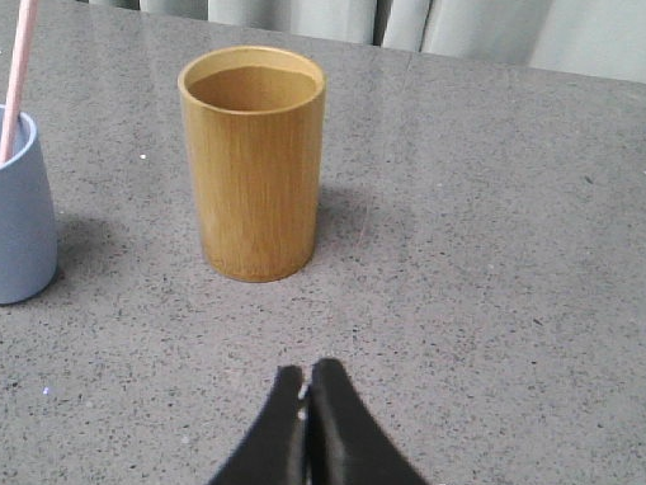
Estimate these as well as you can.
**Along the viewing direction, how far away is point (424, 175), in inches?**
I'd say 20 in.

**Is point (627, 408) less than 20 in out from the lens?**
yes

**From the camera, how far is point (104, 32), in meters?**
It's roughly 0.67 m from the lens.

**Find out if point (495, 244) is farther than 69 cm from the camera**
no

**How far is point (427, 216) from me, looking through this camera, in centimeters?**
Close to 47 cm.

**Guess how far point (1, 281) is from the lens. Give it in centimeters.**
It's 37 cm away.

